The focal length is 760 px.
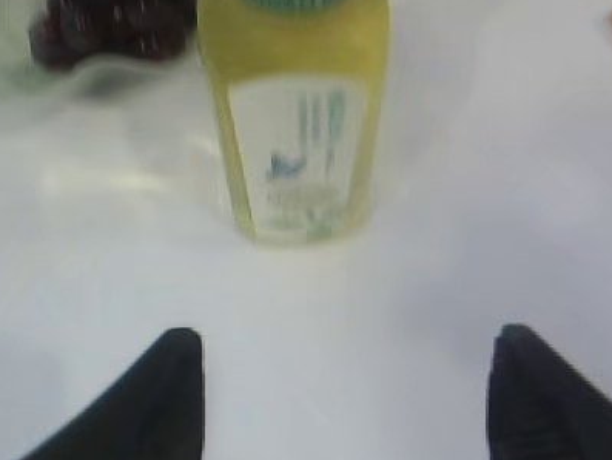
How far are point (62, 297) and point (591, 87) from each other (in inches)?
10.58

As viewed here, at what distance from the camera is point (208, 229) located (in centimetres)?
33.7

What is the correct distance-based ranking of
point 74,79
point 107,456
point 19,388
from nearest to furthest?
1. point 107,456
2. point 19,388
3. point 74,79

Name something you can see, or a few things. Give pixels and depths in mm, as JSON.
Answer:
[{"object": "bottle", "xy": [298, 96], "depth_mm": 228}]

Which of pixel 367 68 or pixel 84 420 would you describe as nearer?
pixel 84 420

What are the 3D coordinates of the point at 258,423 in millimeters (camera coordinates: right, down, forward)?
(-18, 74, 298)

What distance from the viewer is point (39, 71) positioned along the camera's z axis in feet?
1.202

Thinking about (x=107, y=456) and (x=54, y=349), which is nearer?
(x=107, y=456)

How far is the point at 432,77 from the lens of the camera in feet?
1.237

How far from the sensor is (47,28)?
1.067 ft

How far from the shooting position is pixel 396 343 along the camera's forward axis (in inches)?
12.32

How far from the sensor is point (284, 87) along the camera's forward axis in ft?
0.733

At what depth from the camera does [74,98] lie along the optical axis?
36.9 centimetres

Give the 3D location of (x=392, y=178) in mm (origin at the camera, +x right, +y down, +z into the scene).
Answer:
(40, -24, 349)

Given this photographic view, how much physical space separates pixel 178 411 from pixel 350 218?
0.733 feet

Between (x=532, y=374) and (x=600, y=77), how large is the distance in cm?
31.5

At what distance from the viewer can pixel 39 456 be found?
84mm

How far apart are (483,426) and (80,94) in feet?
0.783
